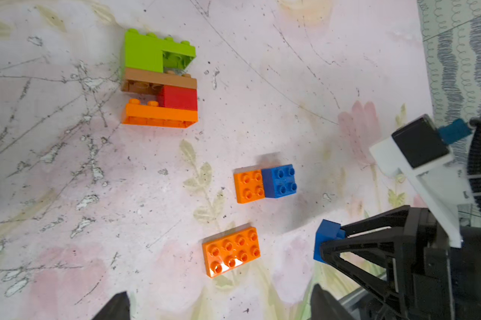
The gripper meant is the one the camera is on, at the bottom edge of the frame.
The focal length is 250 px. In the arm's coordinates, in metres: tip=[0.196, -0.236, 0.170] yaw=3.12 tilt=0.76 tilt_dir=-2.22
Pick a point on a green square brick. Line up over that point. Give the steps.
Green square brick: pixel (141, 52)
Spot straight below the gripper: (137, 243)
Offset right in the image: about -0.008 m
Offset up in the image: about 0.153 m
Image right, in the arm's axes = (cos(yaw), sin(yaw)) = (cos(3.12), sin(3.12)) = (-1.000, 0.022)
Image up, in the arm's axes = (-sin(yaw), cos(yaw)) = (-0.022, -1.000)
Move = offset right * image right + offset up * image up = -0.008 * (-1.000, 0.022) + 0.153 * (-0.022, -1.000) = (0.005, -0.153) m
New position = tip + move = (0.196, -0.236) + (0.005, -0.153) = (0.201, -0.389) m
Distance to move = sqrt(0.005^2 + (-0.153)^2) = 0.153 m
Lined up before the move (within 0.02 m)? 0.153 >= 0.02, so no
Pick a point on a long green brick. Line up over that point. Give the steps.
Long green brick: pixel (180, 50)
Spot straight below the gripper: (137, 243)
Offset right in the image: about 0.025 m
Offset up in the image: about 0.164 m
Image right, in the arm's axes = (cos(yaw), sin(yaw)) = (cos(3.12), sin(3.12)) = (-1.000, 0.022)
Image up, in the arm's axes = (-sin(yaw), cos(yaw)) = (-0.022, -1.000)
Move = offset right * image right + offset up * image up = 0.025 * (-1.000, 0.022) + 0.164 * (-0.022, -1.000) = (-0.029, -0.163) m
New position = tip + move = (0.196, -0.236) + (-0.029, -0.163) = (0.167, -0.399) m
Distance to move = sqrt((-0.029)^2 + (-0.163)^2) = 0.166 m
Lined up before the move (within 0.02 m)? 0.166 >= 0.02, so no
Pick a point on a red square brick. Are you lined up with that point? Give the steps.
Red square brick: pixel (177, 97)
Spot straight below the gripper: (137, 243)
Offset right in the image: about 0.024 m
Offset up in the image: about 0.123 m
Image right, in the arm's axes = (cos(yaw), sin(yaw)) = (cos(3.12), sin(3.12)) = (-1.000, 0.022)
Image up, in the arm's axes = (-sin(yaw), cos(yaw)) = (-0.022, -1.000)
Move = offset right * image right + offset up * image up = 0.024 * (-1.000, 0.022) + 0.123 * (-0.022, -1.000) = (-0.027, -0.122) m
New position = tip + move = (0.196, -0.236) + (-0.027, -0.122) = (0.169, -0.358) m
Distance to move = sqrt((-0.027)^2 + (-0.122)^2) = 0.125 m
Lined up (within 0.02 m)? 0.125 >= 0.02, so no
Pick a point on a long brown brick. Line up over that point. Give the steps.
Long brown brick: pixel (158, 79)
Spot straight below the gripper: (137, 243)
Offset right in the image: about 0.007 m
Offset up in the image: about 0.133 m
Image right, in the arm's axes = (cos(yaw), sin(yaw)) = (cos(3.12), sin(3.12)) = (-1.000, 0.022)
Image up, in the arm's axes = (-sin(yaw), cos(yaw)) = (-0.022, -1.000)
Move = offset right * image right + offset up * image up = 0.007 * (-1.000, 0.022) + 0.133 * (-0.022, -1.000) = (-0.010, -0.133) m
New position = tip + move = (0.196, -0.236) + (-0.010, -0.133) = (0.186, -0.369) m
Distance to move = sqrt((-0.010)^2 + (-0.133)^2) = 0.133 m
Lined up before the move (within 0.02 m)? 0.133 >= 0.02, so no
